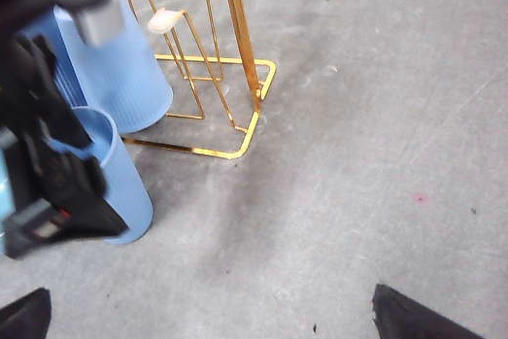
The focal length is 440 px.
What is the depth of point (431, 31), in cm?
42.9
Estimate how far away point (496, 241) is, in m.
0.311
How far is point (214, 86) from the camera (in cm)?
47.0
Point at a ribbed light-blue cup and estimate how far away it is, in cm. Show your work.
Position in the image: (122, 83)
Opposite edges: (78, 79), (148, 44)
Span in pixels = √((148 - 78)² + (79 - 44)²) = 78 px
Physical span ≈ 6.8 cm
Distance = focal length × physical span / span in pixels = 440 × 6.8 / 78 = 38.4 cm
